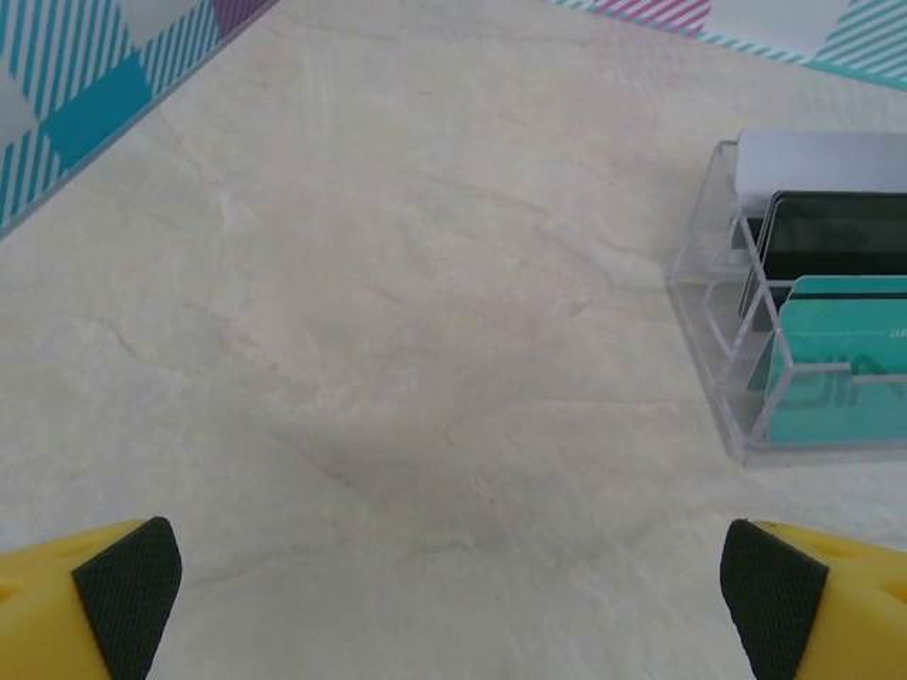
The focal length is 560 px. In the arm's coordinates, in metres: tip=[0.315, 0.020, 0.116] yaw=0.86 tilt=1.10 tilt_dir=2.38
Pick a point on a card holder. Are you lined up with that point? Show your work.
Card holder: pixel (801, 395)
Spot straight below the gripper: (416, 645)
Gap right in the image ≈ 0.138 m
Gap up in the image ≈ 0.078 m
Image right, in the arm's axes = (cos(yaw), sin(yaw)) = (cos(0.86), sin(0.86)) = (0.652, 0.758)
Image up, in the arm's axes = (-sin(yaw), cos(yaw)) = (-0.758, 0.652)
Move = gap right * image right + gap up * image up = 0.138 * (0.652, 0.758) + 0.078 * (-0.758, 0.652) = (0.031, 0.155) m
New position = tip + move = (0.315, 0.020) + (0.031, 0.155) = (0.346, 0.175) m
Length of the move = sqrt(0.031^2 + 0.155^2) = 0.158 m
Lined up (within 0.02 m)? 0.158 >= 0.02, so no
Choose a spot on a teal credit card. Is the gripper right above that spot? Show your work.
Teal credit card: pixel (852, 404)
Spot straight below the gripper: (416, 645)
Gap right in the image ≈ 0.161 m
Gap up in the image ≈ 0.078 m
Image right, in the arm's axes = (cos(yaw), sin(yaw)) = (cos(0.86), sin(0.86)) = (0.652, 0.758)
Image up, in the arm's axes = (-sin(yaw), cos(yaw)) = (-0.758, 0.652)
Move = gap right * image right + gap up * image up = 0.161 * (0.652, 0.758) + 0.078 * (-0.758, 0.652) = (0.046, 0.173) m
New position = tip + move = (0.315, 0.020) + (0.046, 0.173) = (0.361, 0.193) m
Length of the move = sqrt(0.046^2 + 0.173^2) = 0.179 m
Lined up (within 0.02 m)? 0.179 >= 0.02, so no
